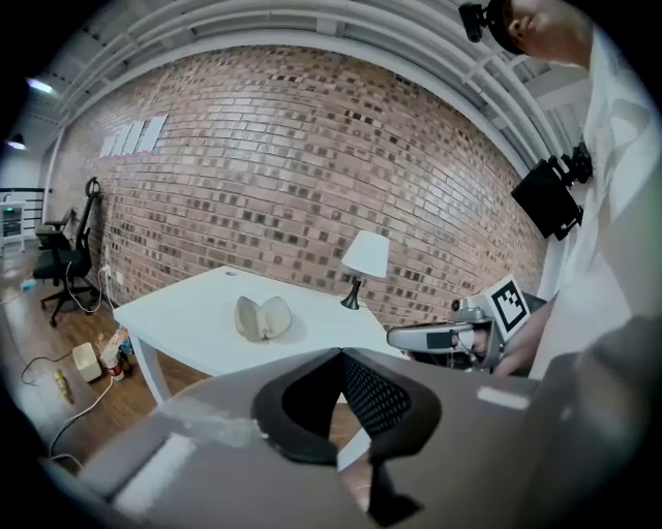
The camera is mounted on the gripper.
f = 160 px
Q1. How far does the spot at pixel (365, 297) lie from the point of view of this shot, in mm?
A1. 855mm

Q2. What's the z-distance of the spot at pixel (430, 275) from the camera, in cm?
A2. 87.8cm

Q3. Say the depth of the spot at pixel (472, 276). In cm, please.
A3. 92.3cm

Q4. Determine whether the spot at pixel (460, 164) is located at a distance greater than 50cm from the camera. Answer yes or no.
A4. Yes

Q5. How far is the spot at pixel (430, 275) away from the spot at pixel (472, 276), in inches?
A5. 16.3in

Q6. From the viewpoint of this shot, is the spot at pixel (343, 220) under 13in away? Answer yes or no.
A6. No

